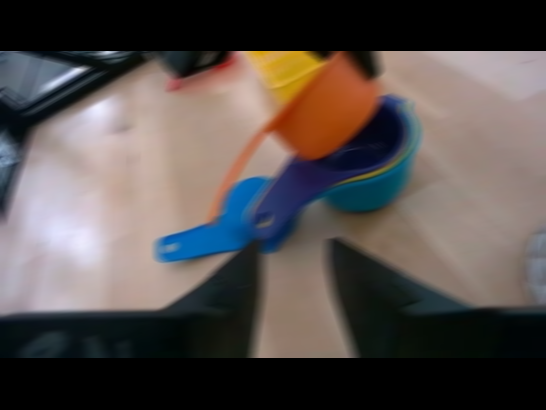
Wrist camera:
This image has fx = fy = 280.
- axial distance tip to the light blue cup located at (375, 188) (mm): 93
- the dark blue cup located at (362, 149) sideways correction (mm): right 69
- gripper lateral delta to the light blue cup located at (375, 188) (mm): right 63
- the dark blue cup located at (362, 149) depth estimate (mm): 244
